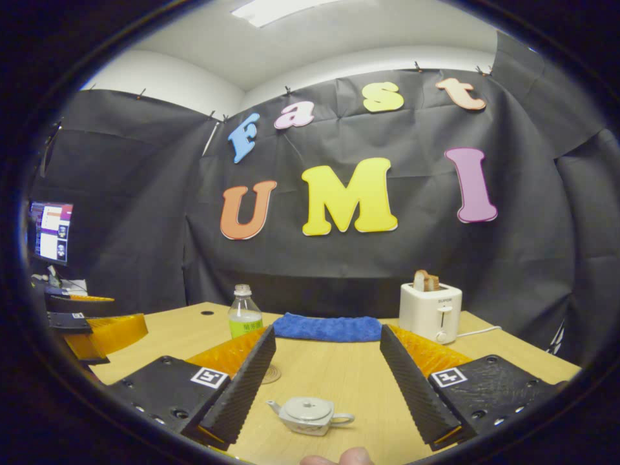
Checking the spot at pixel 476,237 against the spot at pixel 310,360, the farther from the camera turns out to be the spot at pixel 476,237.
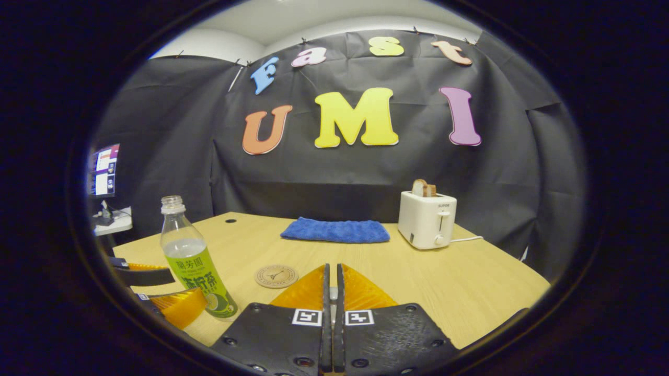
Checking the spot at pixel 290,305 against the spot at pixel 242,134, the farther from the camera turns out to be the spot at pixel 242,134.
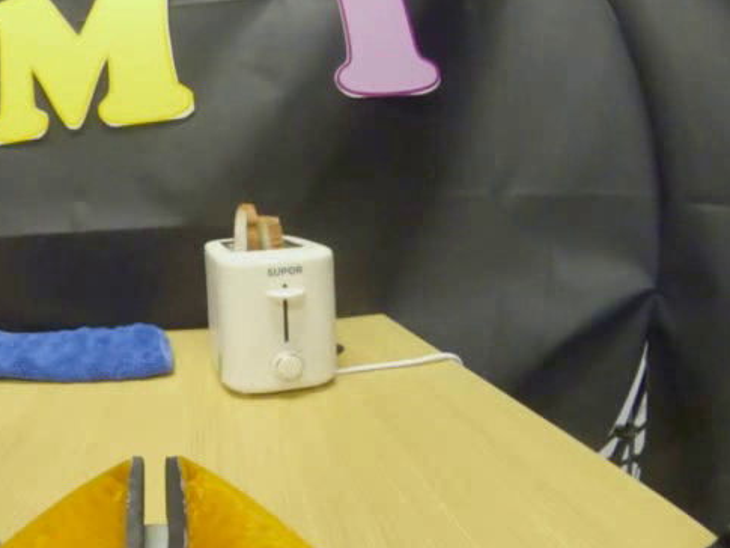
Checking the spot at pixel 468,283 against the spot at pixel 154,142, the farther from the camera turns out to be the spot at pixel 468,283.
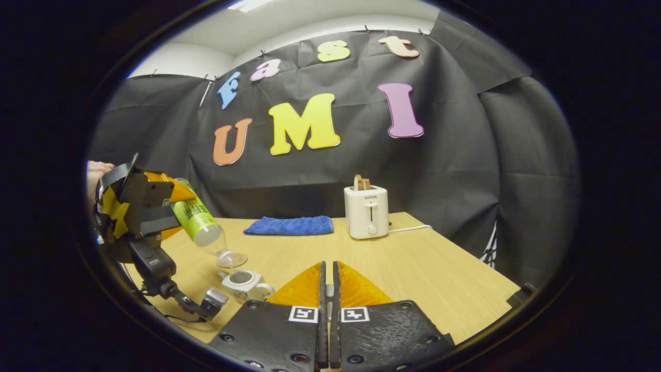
Checking the spot at pixel 336,100 against the spot at pixel 415,244, the farther from the camera turns out to be the spot at pixel 336,100.
